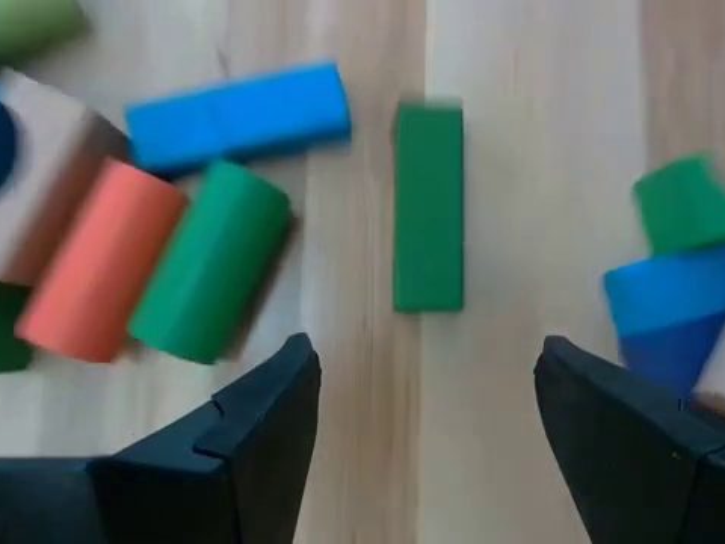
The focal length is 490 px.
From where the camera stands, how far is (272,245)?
0.552 feet

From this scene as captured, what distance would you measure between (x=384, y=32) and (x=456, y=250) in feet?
0.302

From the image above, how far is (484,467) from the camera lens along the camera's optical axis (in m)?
0.171

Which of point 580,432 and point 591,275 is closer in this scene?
point 580,432

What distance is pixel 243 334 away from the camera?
176 millimetres

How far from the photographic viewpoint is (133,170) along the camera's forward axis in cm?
15.4

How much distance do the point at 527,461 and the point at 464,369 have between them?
40 millimetres

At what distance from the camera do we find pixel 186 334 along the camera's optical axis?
150mm

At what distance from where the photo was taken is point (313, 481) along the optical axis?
17.0 cm

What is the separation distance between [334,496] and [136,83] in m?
0.168

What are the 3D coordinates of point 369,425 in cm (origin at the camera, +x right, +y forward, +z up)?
(0.3, 17.2, -5.4)

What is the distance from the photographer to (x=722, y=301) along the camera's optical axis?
16.0 cm

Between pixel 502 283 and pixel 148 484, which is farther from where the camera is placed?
pixel 502 283

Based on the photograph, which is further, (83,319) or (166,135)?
(166,135)

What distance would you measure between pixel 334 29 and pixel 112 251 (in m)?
0.117

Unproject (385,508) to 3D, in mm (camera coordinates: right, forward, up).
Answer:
(8, 169, -82)

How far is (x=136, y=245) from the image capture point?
0.152 metres

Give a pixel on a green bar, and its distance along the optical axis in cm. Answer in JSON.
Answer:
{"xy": [428, 204], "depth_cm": 17.1}
